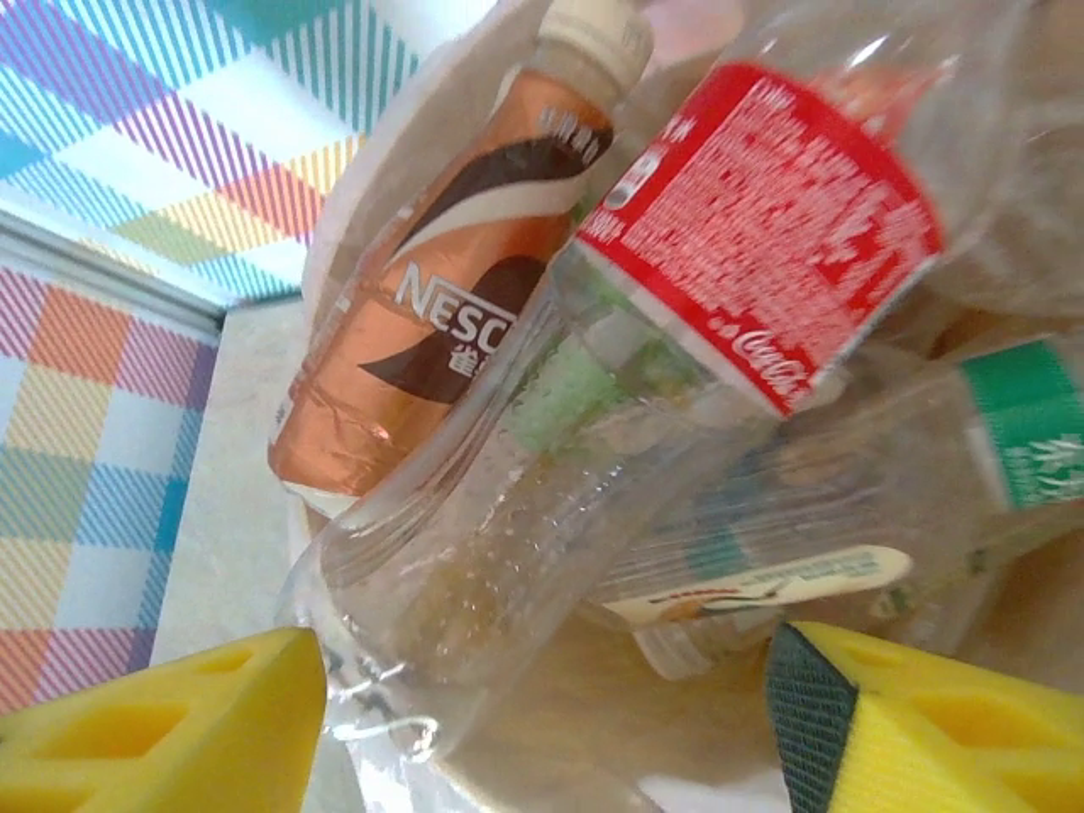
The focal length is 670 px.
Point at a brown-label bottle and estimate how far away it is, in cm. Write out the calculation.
Location: (441, 322)
Endpoints: (296, 489), (579, 93)
Span in the image = sqrt((579 - 296)^2 + (489 - 93)^2) = 487 px
Real span ≈ 13.4 cm
Depth = focal length * real span / span in the image = 670 * 13.4 / 487 = 18.4 cm
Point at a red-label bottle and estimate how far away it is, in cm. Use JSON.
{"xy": [763, 237], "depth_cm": 12.0}
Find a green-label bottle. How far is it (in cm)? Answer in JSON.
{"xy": [1017, 432], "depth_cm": 14.6}
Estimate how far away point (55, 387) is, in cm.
69.5
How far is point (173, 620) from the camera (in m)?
0.700
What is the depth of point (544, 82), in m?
0.180
